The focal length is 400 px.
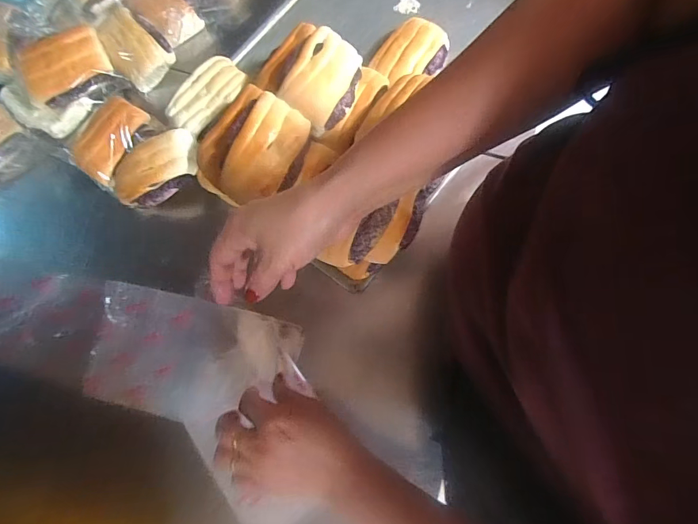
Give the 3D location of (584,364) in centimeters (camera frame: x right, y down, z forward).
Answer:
(10.4, 4.6, 17.9)

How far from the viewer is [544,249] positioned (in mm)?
209

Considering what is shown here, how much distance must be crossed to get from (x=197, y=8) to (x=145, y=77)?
0.116 meters

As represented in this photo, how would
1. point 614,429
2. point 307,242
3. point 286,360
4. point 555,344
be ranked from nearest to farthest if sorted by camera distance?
point 614,429, point 555,344, point 307,242, point 286,360

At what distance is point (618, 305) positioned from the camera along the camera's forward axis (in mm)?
185

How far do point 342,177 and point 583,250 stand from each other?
14.2cm

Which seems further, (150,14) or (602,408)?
(150,14)

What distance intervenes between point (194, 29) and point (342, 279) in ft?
1.314

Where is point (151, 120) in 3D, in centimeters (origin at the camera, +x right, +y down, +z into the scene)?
(-25.0, -17.9, 50.9)

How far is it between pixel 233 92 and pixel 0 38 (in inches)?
11.75

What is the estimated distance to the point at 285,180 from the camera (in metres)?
0.407

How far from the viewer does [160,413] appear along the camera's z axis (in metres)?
0.420

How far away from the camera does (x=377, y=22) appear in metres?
0.552

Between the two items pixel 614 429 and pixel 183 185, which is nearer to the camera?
pixel 614 429

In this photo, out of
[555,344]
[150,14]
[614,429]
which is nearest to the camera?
[614,429]

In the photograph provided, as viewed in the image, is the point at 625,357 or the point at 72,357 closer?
the point at 625,357

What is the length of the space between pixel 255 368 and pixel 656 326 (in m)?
0.361

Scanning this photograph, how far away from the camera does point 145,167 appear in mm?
448

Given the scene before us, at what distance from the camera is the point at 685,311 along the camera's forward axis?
0.173 meters

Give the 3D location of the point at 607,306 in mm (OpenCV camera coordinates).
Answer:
(120, 21, 187)

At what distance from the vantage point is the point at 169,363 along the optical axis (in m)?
0.435

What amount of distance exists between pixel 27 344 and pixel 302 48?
450 mm

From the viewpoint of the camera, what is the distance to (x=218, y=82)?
474mm
